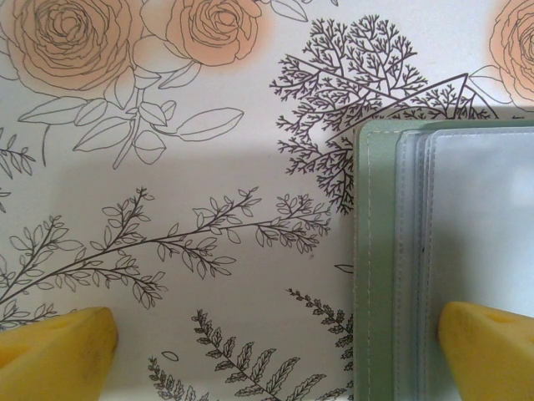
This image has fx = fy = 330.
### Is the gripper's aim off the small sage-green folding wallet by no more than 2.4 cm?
Nope.

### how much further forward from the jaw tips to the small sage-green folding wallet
0.9 cm.

